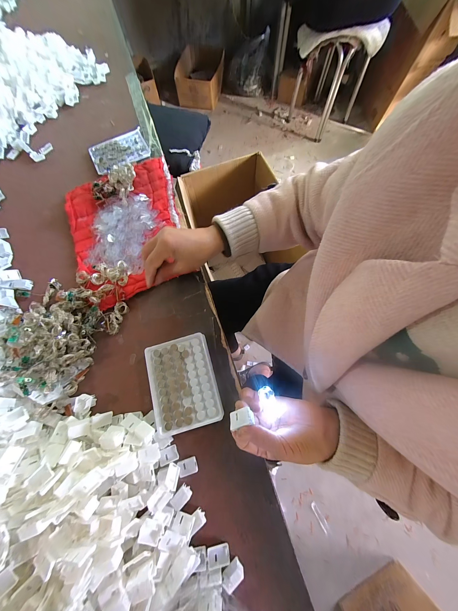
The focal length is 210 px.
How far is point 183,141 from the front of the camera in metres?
0.825

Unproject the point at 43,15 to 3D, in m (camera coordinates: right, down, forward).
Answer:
(-0.650, -1.019, 0.739)

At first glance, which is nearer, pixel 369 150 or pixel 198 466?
pixel 369 150

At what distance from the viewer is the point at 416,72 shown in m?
1.149

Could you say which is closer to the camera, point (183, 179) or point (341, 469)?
point (341, 469)

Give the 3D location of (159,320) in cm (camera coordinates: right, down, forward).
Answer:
(-12.3, 2.7, 37.5)

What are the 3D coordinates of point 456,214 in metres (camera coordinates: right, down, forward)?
(0.154, -0.061, 0.142)

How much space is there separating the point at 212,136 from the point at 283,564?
1.897 m

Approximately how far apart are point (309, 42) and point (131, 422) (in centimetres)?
180.3

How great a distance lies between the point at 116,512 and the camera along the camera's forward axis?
0.834ft

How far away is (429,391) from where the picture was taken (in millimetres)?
170

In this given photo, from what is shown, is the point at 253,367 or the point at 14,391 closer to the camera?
the point at 14,391

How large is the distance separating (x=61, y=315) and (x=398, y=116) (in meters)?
0.472

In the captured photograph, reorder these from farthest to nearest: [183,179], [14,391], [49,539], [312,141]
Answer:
[312,141] > [183,179] > [14,391] > [49,539]

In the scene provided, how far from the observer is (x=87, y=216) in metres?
0.442

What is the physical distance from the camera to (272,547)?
275mm

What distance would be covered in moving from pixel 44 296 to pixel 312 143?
5.744ft

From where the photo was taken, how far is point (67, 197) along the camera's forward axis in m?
0.453

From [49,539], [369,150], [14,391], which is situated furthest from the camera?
[14,391]

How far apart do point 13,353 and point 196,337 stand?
28.0 centimetres

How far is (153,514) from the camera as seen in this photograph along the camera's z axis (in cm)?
26.3

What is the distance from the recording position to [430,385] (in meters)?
0.171

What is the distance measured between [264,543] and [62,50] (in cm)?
122.8
